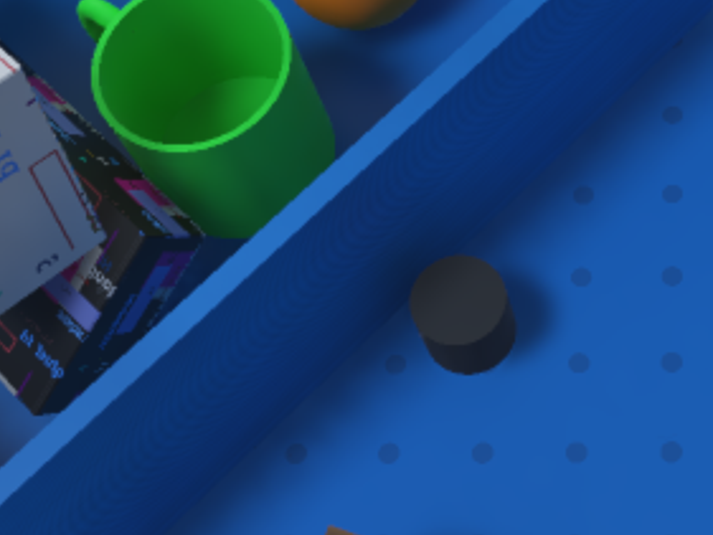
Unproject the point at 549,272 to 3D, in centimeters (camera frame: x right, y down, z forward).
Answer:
(8.3, 0.2, 76.6)

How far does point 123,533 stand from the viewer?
0.73 metres

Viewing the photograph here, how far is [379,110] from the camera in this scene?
81.0 cm

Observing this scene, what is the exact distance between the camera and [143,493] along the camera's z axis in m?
0.72

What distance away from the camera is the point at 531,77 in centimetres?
71.5

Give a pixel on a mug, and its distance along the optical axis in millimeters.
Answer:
(204, 90), 828 millimeters

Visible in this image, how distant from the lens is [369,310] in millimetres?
753

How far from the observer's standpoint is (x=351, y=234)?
695 millimetres

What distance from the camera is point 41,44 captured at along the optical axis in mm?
859

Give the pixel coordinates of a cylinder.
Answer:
(463,315)

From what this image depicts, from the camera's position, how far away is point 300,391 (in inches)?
29.84
